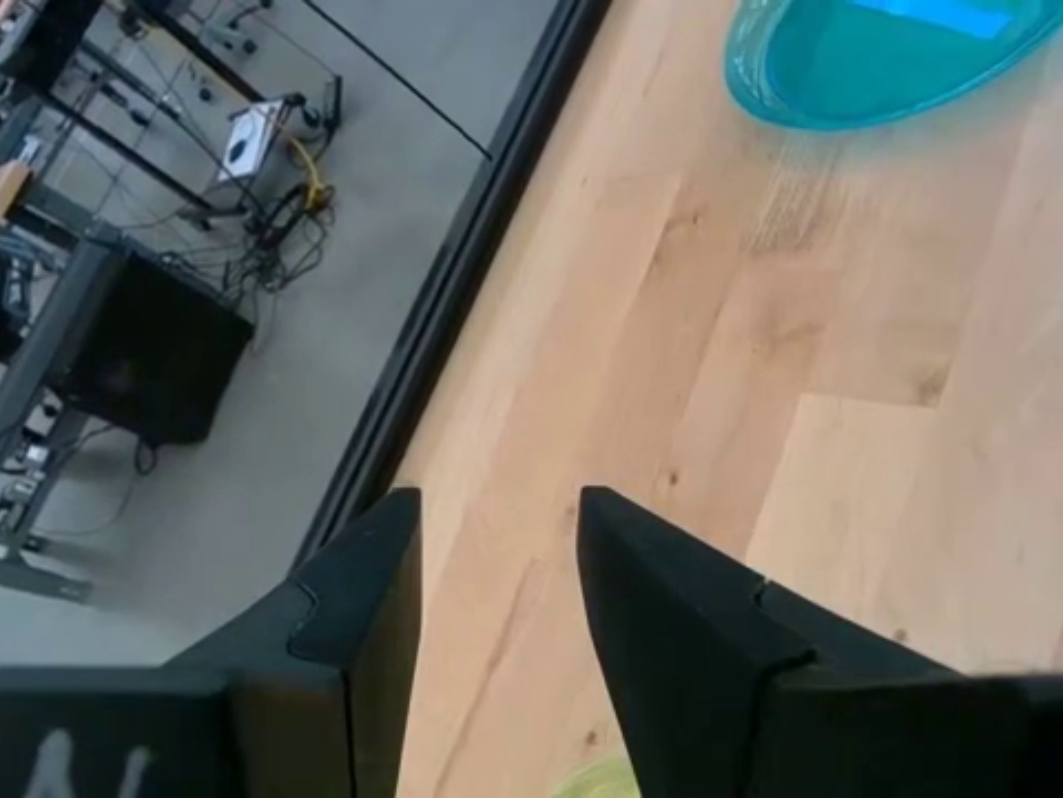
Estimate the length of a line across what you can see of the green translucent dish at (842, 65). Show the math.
Physical span ≈ 12.7 cm
Opposite edges: (727, 65), (1010, 65)
Span in pixels = 1010 − 727 = 283 px
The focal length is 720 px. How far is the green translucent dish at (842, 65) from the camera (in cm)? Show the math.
Distance = focal length × physical span / span in pixels = 720 × 12.7 / 283 = 32.3 cm
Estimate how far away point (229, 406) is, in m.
2.46
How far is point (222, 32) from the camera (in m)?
3.59
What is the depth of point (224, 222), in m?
3.02
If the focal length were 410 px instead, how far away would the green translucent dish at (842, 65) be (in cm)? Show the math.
Distance = focal length × physical span / span in pixels = 410 × 12.7 / 283 = 18.4 cm
